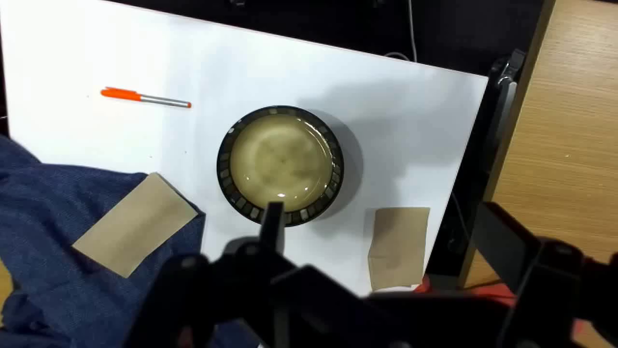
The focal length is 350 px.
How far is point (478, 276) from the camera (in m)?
0.603
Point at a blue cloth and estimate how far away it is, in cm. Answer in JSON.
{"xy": [71, 308], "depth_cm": 61.2}
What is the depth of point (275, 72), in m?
0.560
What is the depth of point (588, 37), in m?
0.467
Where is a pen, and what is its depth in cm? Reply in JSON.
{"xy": [112, 92], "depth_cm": 55.7}
